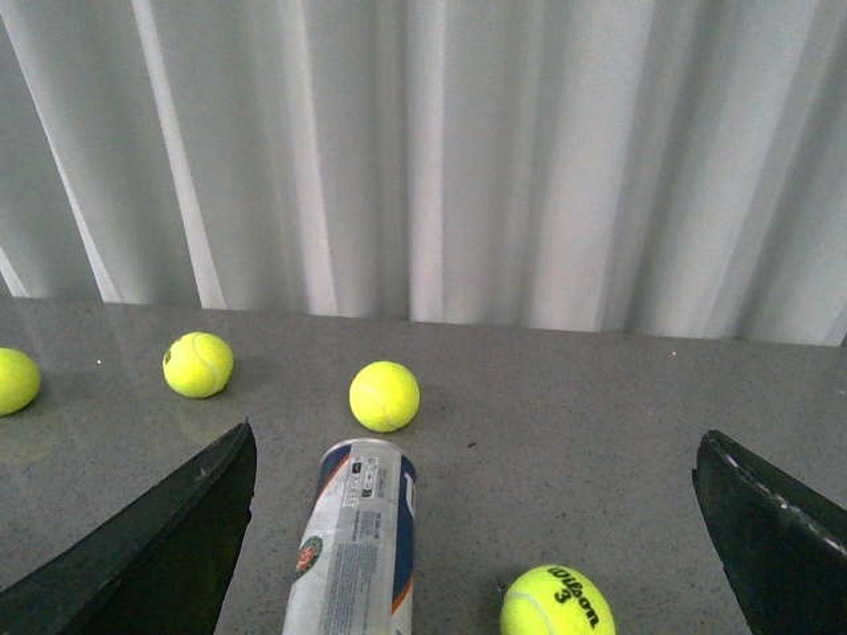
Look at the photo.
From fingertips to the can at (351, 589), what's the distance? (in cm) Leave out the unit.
25.3
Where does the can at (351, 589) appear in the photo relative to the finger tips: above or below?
below
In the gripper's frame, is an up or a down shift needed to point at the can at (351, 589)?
down
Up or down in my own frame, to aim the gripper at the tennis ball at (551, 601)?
down
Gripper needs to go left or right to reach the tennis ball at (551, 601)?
right
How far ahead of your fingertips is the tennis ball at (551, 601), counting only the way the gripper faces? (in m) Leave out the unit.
0.112
